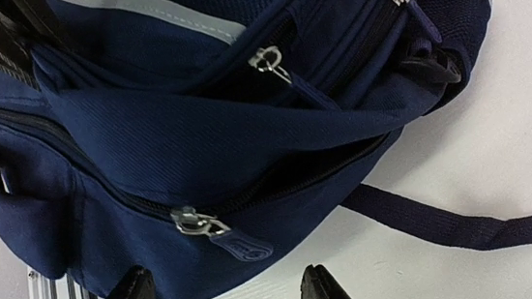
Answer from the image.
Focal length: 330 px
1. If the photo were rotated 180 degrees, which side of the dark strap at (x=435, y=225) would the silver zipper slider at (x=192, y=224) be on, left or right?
right
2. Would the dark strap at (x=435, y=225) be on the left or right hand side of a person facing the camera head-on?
left
